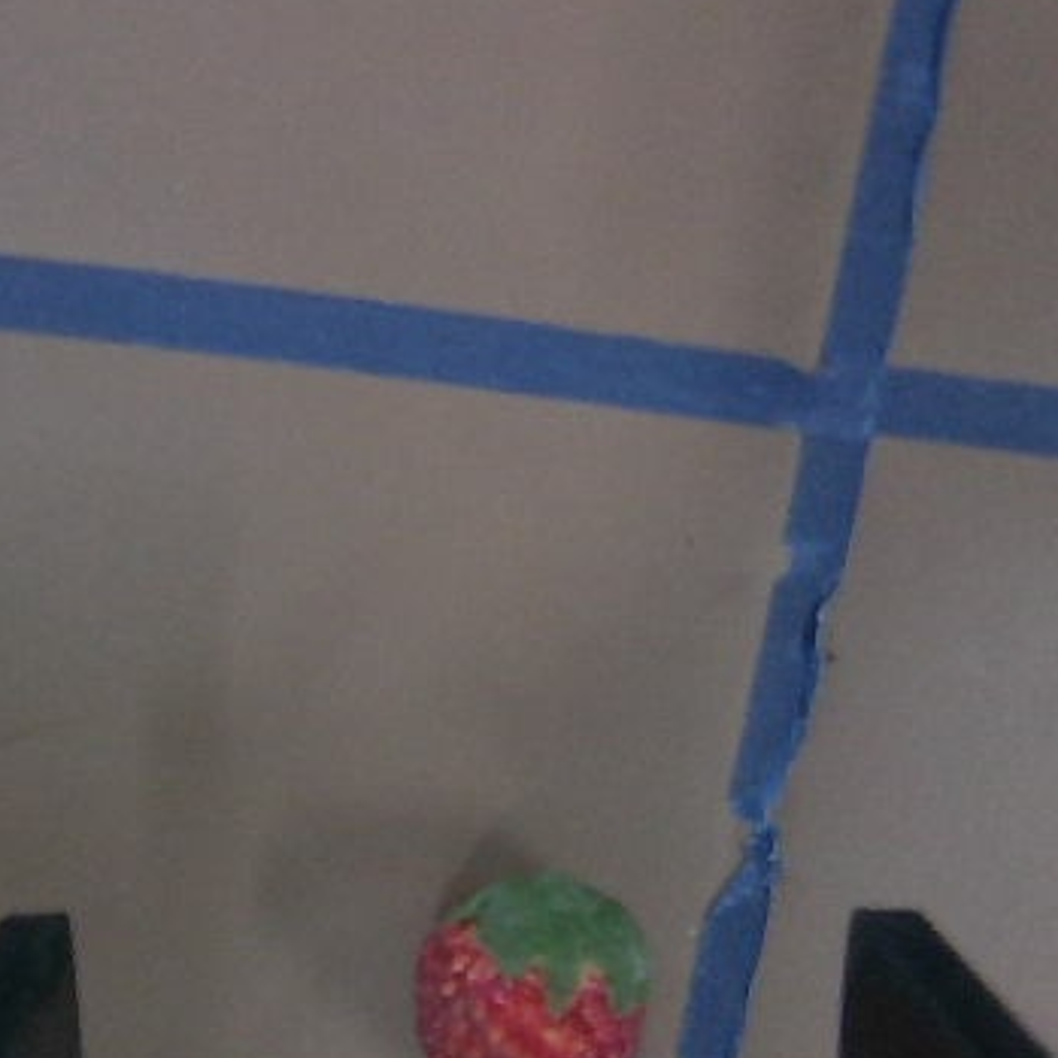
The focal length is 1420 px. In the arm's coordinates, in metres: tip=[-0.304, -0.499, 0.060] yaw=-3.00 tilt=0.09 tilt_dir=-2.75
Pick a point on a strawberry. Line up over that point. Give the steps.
Strawberry: at (529, 971)
Going straight down, the gripper lands at: (410, 835)
Gap right in the image ≈ 0.013 m
Gap up in the image ≈ -0.011 m
Image right, in the arm's axes = (cos(yaw), sin(yaw)) = (cos(-3.00), sin(-3.00)) = (-0.990, -0.141)
Image up, in the arm's axes = (-sin(yaw), cos(yaw)) = (0.141, -0.990)
Move = gap right × image right + gap up × image up = 0.013 × (-0.990, -0.141) + (-0.011) × (0.141, -0.990) = (-0.014, 0.009) m
Target = tip + move = (-0.304, -0.499) + (-0.014, 0.009) = (-0.318, -0.490) m
Length of the move = √((-0.014)² + 0.009²) = 0.017 m
Lined up to begin with (within 0.02 m)? 0.017 < 0.02, so yes
